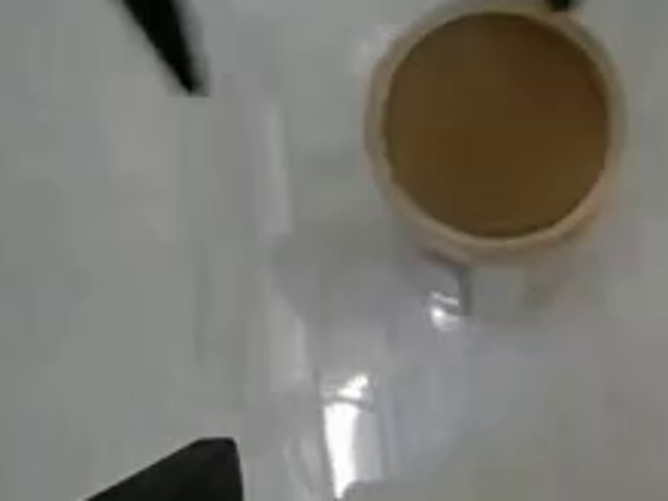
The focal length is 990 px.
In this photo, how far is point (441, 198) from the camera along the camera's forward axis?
0.22 meters

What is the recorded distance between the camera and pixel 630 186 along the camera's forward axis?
12.65 inches

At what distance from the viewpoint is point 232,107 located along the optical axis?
1.145 feet

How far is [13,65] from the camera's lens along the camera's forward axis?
364 mm

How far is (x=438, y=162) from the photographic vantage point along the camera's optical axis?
0.725 ft

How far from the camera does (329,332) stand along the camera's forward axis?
12.87 inches

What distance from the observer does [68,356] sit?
33.8 centimetres

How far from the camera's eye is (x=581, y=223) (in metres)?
0.21

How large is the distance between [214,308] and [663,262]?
14.9 centimetres

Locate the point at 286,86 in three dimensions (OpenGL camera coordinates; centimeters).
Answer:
(-1.4, 5.5, -34.8)

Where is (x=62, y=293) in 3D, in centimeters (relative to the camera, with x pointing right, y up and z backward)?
(-8.7, -1.5, -34.3)

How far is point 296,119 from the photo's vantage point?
345 millimetres

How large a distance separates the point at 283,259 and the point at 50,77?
4.08 inches

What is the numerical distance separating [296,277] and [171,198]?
1.97 inches

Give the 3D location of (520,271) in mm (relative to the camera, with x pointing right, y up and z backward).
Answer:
(62, -7, -321)

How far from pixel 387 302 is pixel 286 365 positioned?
39 millimetres
